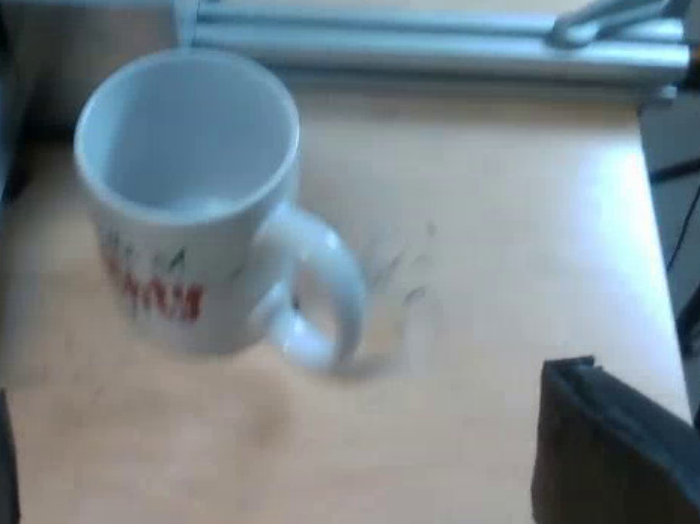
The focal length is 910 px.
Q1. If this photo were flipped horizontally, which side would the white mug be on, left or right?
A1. right

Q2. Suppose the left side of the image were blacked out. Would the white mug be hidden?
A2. yes

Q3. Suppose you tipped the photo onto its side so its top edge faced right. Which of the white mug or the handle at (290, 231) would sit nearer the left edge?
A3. the handle

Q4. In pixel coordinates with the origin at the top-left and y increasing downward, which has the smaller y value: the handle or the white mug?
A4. the white mug

